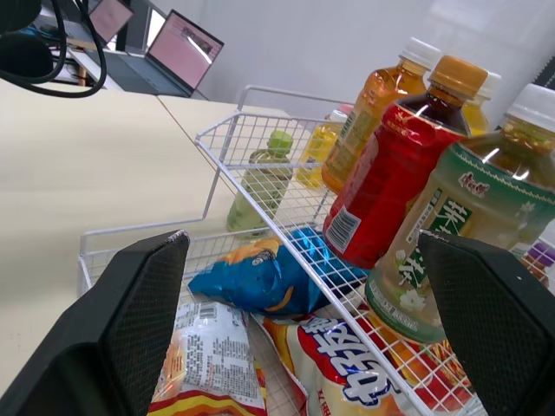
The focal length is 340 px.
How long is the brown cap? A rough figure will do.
~3 centimetres.
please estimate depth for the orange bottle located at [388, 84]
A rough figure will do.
~29 centimetres.
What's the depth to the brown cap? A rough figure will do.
~20 centimetres.
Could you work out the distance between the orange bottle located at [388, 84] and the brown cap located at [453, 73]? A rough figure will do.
~9 centimetres.
